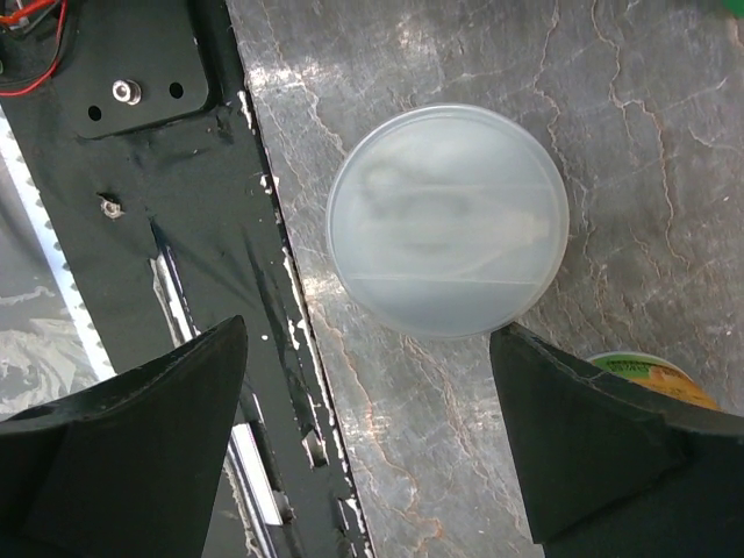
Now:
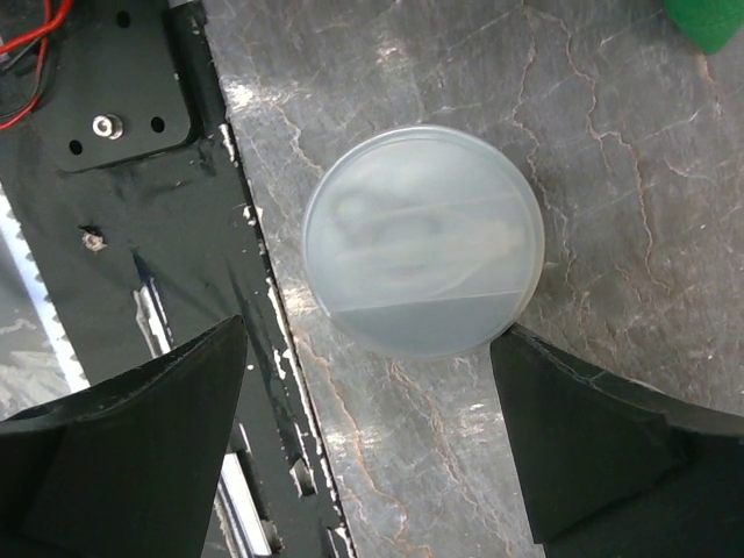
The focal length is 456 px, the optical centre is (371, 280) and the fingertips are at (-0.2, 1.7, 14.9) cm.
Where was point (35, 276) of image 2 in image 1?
[54, 243]
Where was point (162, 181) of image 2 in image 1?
[179, 149]
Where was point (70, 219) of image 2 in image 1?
[88, 185]
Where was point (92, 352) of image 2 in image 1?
[109, 321]
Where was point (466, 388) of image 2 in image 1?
[480, 361]
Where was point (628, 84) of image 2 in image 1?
[654, 50]
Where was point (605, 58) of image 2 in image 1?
[631, 23]
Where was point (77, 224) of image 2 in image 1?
[95, 191]
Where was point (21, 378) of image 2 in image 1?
[40, 345]
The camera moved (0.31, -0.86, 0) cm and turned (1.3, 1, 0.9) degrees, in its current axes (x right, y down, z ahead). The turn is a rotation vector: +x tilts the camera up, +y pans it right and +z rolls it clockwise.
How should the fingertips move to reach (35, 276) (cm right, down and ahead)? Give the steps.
In image 1: (54, 243)
Lens distortion: small
Without the rotation = (54, 243) rotated by (-1.3, -1, -0.9) degrees = (42, 258)
Disparity in y = 258 - 276 = -18 px
Pixels from centre = 258 - 280 = -22 px
Depth = (focal length · move down - pixels from centre · move ahead) / disparity = (456 · (-0.86) - (-22) · 0) / (-18) = (-392.16 - 0) / (-18) = -392.16 / (-18) = 21.8 cm
Right of the camera ≈ -16.3 cm
Down from the camera ≈ -0.2 cm
Offset = (right, down, depth) - fingertips = (-16.3, -0.2, 21.8) - (-0.2, 1.7, 14.9) = (-16.1, -1.9, 6.9) cm
Between the fingers? no
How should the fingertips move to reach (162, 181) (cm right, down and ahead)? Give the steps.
In image 1: (179, 149)
Lens distortion: small
Without the rotation = (179, 149) rotated by (-1.3, -1, -0.9) degrees = (169, 162)
Disparity in y = 162 - 181 = -19 px
Pixels from centre = 162 - 280 = -118 px
Depth = (focal length · move down - pixels from centre · move ahead) / disparity = (456 · (-0.86) - (-118) · 0) / (-19) = (-392.16 - 0) / (-19) = -392.16 / (-19) = 20.6 cm
Right of the camera ≈ -9.6 cm
Down from the camera ≈ -4.5 cm
Offset = (right, down, depth) - fingertips = (-9.6, -4.5, 20.6) - (-0.2, 1.7, 14.9) = (-9.4, -6.2, 5.7) cm
Between the fingers? no
